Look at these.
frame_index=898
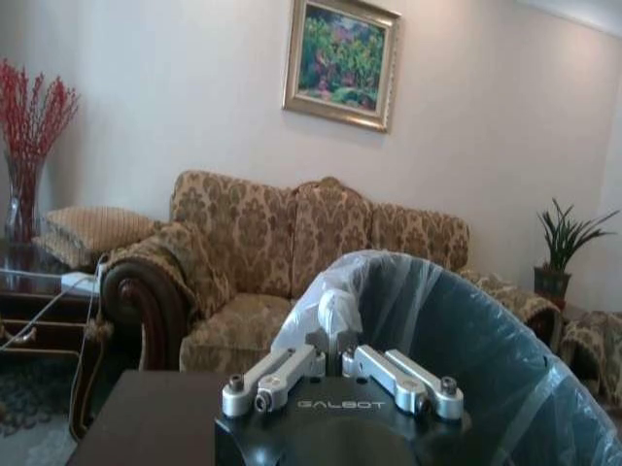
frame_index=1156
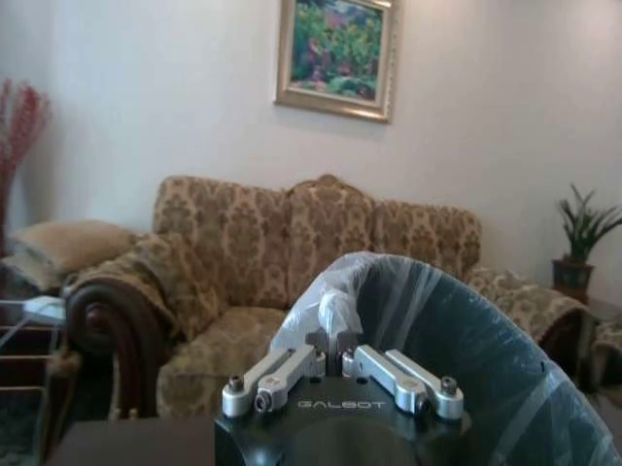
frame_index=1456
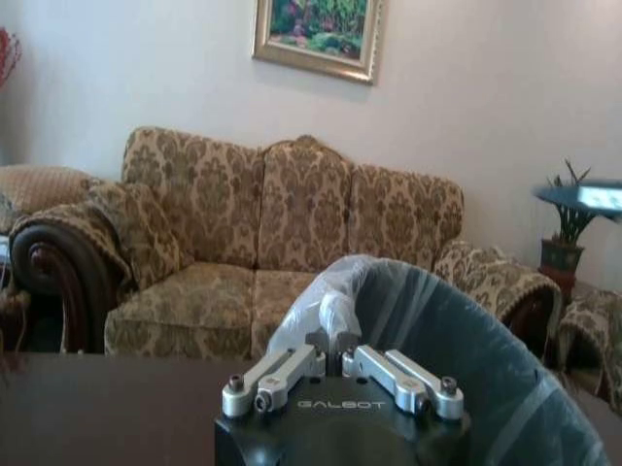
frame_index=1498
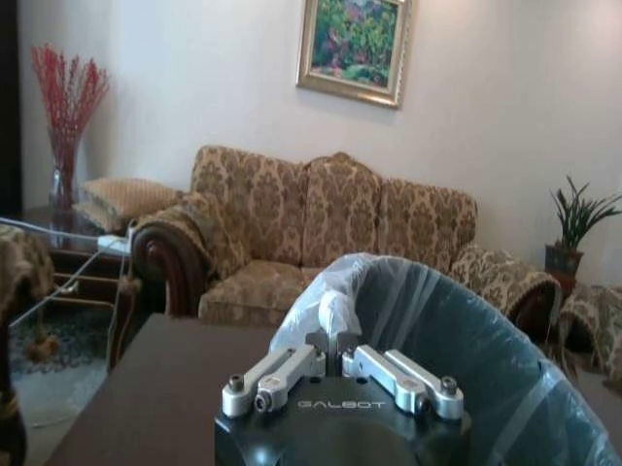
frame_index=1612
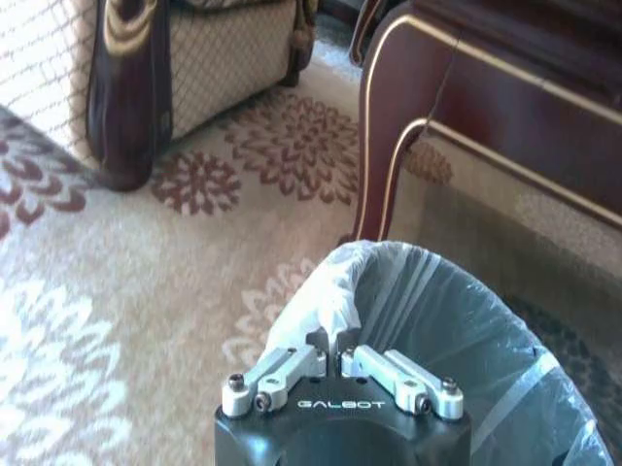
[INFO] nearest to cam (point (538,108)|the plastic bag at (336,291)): the plastic bag at (336,291)
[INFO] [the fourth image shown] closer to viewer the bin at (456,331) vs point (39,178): the bin at (456,331)
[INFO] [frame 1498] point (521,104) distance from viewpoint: 2.64 meters
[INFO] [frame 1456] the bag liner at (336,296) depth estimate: 0.23 meters
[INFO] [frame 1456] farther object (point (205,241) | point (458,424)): point (205,241)
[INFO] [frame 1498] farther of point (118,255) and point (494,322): point (118,255)
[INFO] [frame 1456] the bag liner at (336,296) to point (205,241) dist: 1.64 meters
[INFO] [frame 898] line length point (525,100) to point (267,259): 2.42 meters
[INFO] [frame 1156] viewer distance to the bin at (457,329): 0.30 meters
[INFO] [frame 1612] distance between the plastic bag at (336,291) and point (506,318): 0.16 meters
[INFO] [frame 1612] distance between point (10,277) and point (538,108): 0.85 meters
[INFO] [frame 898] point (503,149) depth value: 2.67 meters
